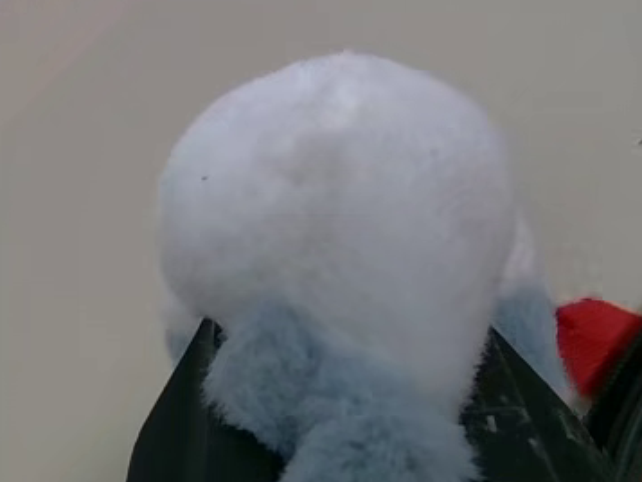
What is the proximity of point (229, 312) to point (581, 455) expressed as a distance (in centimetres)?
3.7

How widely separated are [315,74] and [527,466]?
1.97 inches

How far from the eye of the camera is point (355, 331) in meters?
0.07

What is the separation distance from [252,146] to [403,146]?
0.057ft

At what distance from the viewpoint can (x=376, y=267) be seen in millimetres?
71

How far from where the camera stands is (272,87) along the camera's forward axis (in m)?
0.09

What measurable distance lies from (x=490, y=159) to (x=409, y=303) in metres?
0.02

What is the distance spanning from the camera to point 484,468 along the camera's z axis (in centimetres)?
6.5

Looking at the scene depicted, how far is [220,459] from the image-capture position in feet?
0.21

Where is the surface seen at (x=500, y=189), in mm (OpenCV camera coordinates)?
(21, -6, 85)

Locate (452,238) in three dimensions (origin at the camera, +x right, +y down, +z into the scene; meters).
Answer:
(0.014, 0.000, 0.076)

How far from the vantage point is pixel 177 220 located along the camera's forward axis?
0.08m

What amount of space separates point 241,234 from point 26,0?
1.437ft

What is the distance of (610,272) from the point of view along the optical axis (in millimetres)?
191

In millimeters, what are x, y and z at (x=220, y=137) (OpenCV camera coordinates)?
(-12, -13, 85)

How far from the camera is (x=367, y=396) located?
0.07 m

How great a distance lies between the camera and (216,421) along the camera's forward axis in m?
0.07
